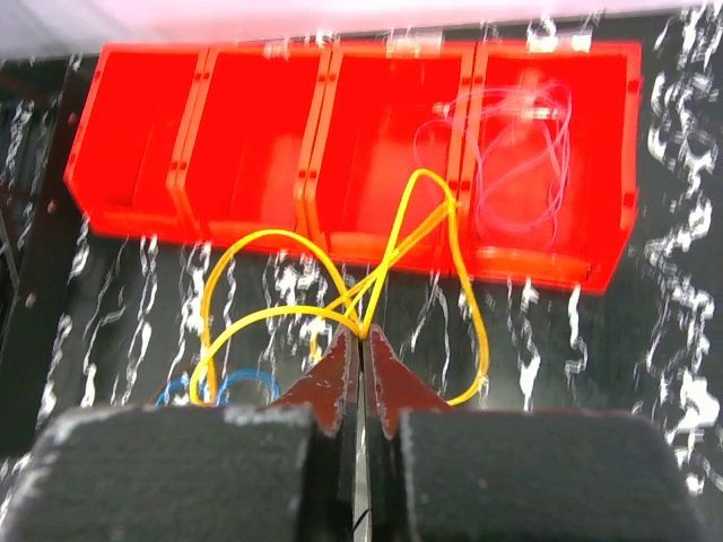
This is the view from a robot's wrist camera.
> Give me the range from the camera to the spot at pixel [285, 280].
429 mm.
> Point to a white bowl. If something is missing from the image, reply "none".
none
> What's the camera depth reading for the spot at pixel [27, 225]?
503 mm.
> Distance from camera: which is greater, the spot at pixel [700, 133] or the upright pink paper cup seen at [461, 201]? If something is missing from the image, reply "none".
none
